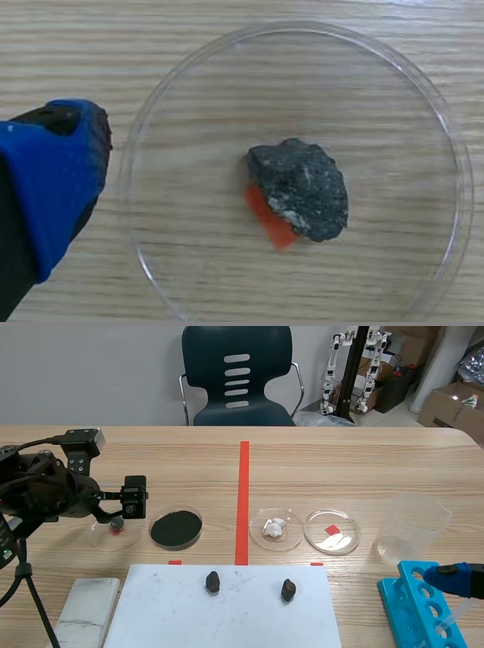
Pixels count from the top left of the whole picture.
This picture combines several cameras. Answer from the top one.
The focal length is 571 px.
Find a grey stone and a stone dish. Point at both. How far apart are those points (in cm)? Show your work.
Grey stone: at (299, 188), depth: about 14.2 cm
Stone dish: at (440, 119), depth: about 15.5 cm
Offset across the image: about 4.3 cm
Depth offset = 15.5 - 14.2 = 1.3 cm
Total distance = sqrt(offset across the image^2 + depth offset^2) = sqrt(4.3^2 + 1.3^2) = 4.5 cm
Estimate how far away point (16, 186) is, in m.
0.089
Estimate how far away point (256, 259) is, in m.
0.155
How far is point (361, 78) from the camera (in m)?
0.155
